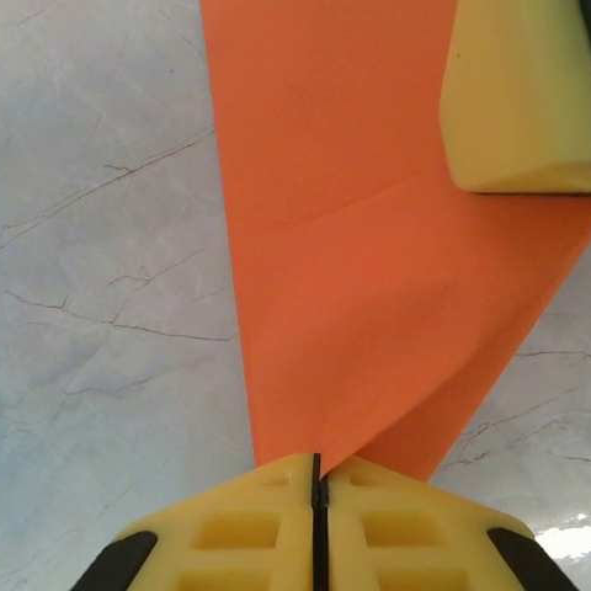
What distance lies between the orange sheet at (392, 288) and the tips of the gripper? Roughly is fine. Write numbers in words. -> five centimetres
